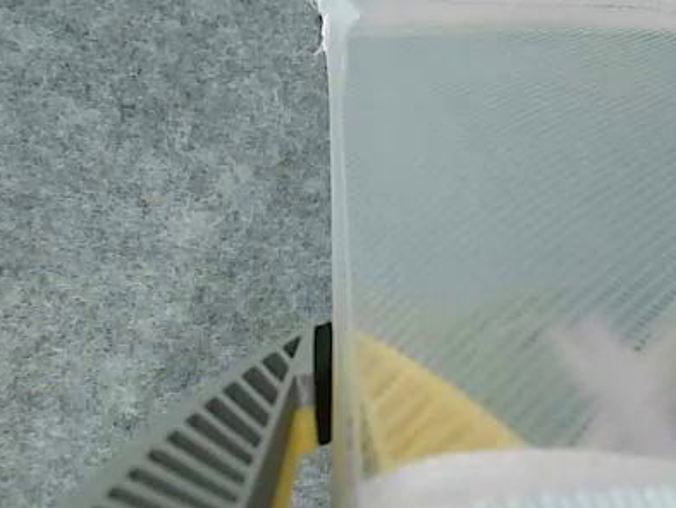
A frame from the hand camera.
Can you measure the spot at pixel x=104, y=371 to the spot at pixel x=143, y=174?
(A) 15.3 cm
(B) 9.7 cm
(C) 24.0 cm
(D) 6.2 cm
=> (D)
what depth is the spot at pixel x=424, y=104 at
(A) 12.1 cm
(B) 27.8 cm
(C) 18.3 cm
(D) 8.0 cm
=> (C)
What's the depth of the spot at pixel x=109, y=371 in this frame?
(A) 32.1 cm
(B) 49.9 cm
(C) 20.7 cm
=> (C)
